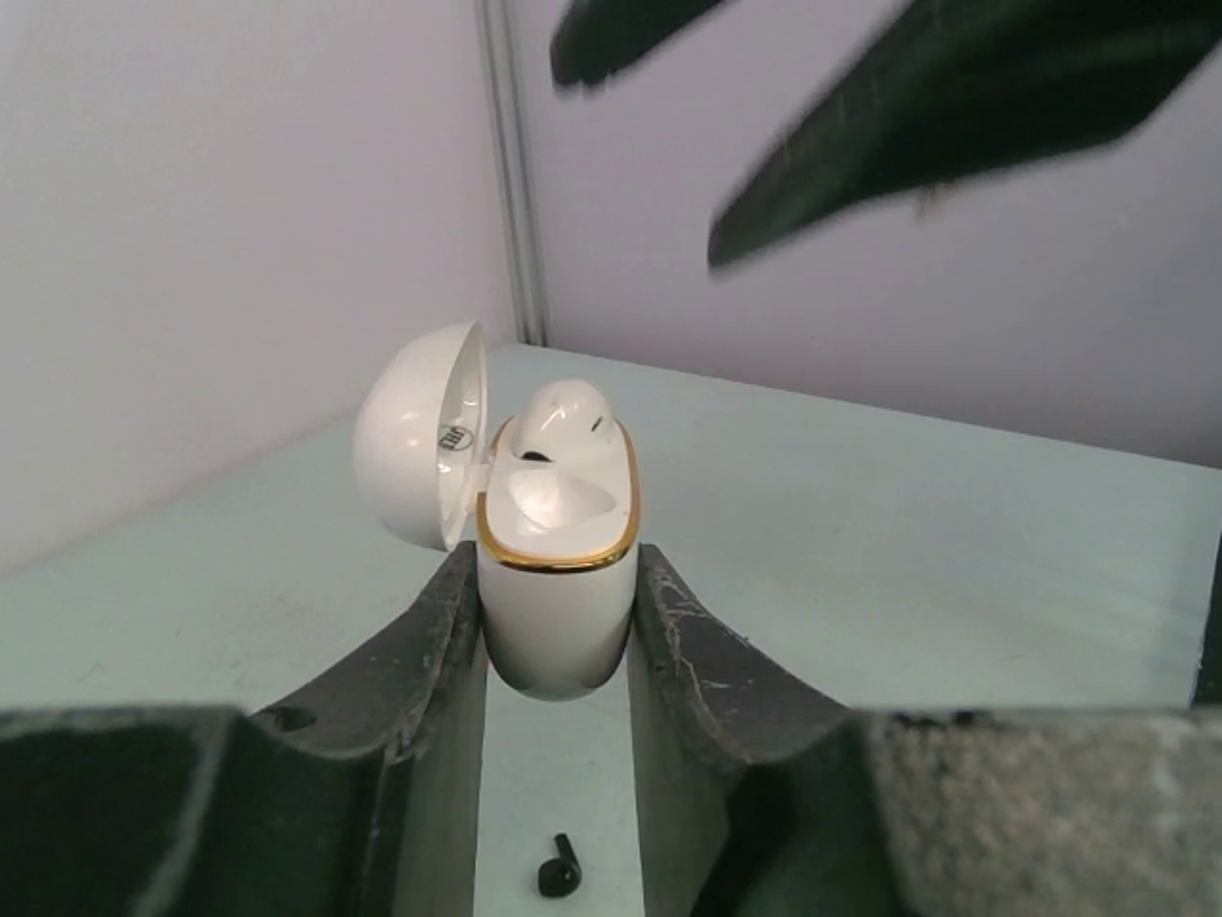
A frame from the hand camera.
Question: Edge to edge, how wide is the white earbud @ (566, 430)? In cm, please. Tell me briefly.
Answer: Roughly 1.5 centimeters.

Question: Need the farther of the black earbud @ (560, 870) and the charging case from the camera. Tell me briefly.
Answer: That's the black earbud.

